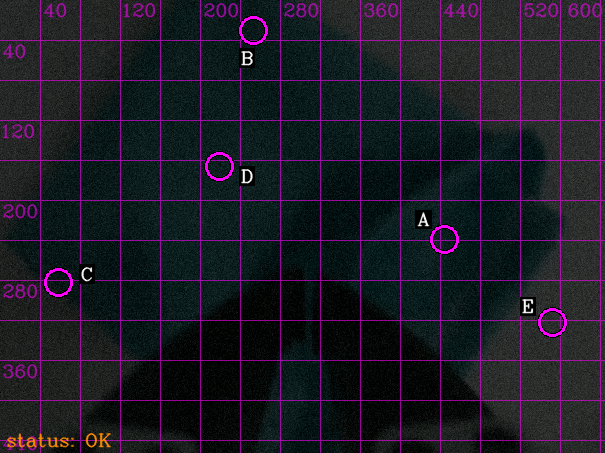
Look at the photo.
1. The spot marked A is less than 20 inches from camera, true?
Yes
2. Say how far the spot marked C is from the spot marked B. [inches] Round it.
5 inches
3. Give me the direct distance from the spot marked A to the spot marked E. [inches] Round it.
3 inches
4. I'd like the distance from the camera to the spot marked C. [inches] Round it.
8 inches
